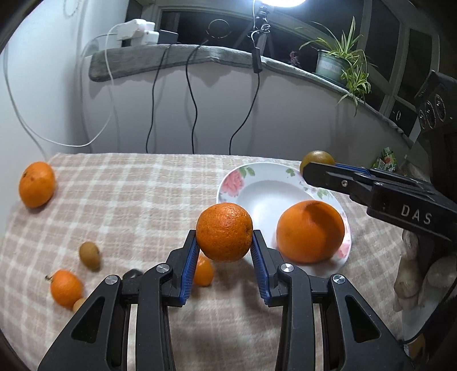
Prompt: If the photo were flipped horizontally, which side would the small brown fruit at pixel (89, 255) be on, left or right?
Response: Right

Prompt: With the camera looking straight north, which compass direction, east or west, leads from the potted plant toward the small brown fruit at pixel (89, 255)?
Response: West

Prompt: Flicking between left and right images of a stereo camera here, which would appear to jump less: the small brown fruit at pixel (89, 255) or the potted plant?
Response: The potted plant

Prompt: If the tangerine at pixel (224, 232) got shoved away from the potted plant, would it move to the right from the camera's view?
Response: No

